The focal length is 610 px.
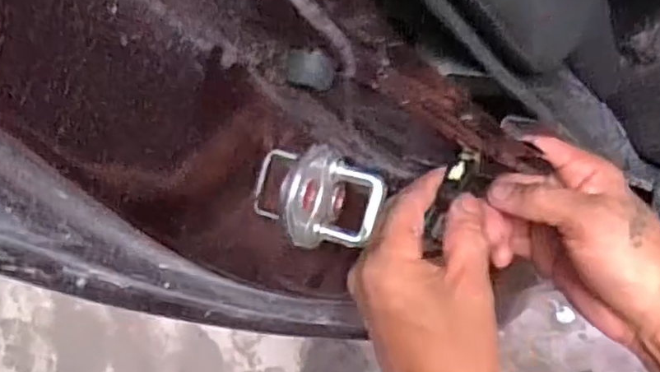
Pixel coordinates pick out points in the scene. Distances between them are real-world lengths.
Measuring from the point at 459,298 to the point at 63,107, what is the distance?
23.0cm

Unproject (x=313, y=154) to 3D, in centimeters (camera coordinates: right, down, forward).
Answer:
(-0.8, -1.5, 28.3)

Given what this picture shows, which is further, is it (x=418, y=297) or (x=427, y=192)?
(x=427, y=192)

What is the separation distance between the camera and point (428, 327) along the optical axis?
1.029ft

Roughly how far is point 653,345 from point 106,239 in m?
0.287

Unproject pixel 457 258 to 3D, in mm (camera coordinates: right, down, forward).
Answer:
(70, 40, 334)

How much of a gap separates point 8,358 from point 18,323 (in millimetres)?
74

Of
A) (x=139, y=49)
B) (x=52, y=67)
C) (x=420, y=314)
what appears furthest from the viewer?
(x=420, y=314)

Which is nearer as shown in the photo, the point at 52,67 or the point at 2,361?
the point at 52,67

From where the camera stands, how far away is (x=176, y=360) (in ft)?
3.694

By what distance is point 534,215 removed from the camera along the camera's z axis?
1.139ft

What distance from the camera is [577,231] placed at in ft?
1.098

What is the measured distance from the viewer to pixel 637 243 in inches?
12.78

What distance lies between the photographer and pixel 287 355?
43.11 inches

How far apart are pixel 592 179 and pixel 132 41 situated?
0.911ft

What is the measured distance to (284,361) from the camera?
3.592 ft

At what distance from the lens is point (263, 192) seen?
297 mm

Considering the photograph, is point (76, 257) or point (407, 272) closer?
point (76, 257)

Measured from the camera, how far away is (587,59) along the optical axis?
1.758 ft

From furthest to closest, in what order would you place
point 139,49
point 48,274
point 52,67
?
point 48,274
point 139,49
point 52,67

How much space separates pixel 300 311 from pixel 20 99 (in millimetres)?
245

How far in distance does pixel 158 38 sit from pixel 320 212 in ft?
0.453

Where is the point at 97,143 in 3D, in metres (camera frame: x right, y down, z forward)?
(-0.065, -0.012, 0.170)
